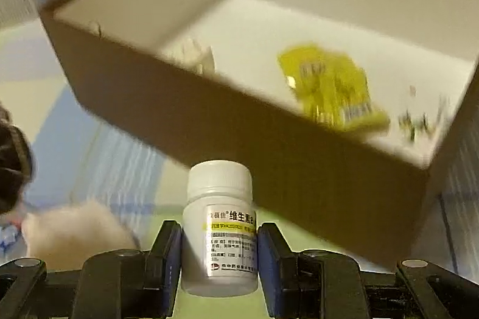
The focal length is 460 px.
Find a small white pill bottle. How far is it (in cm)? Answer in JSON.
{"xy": [218, 215], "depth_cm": 13.8}
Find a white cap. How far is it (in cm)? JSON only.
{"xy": [225, 177], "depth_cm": 14.7}
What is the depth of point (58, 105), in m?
0.467
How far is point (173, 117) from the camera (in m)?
0.328
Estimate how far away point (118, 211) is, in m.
0.356
